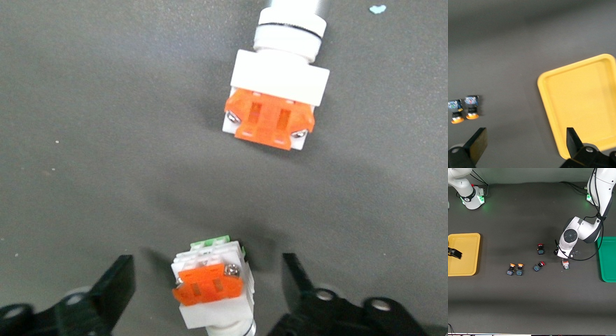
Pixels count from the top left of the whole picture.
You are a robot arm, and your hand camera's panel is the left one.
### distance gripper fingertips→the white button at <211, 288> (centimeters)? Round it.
Around 3 centimeters to the white button at <211, 288>.

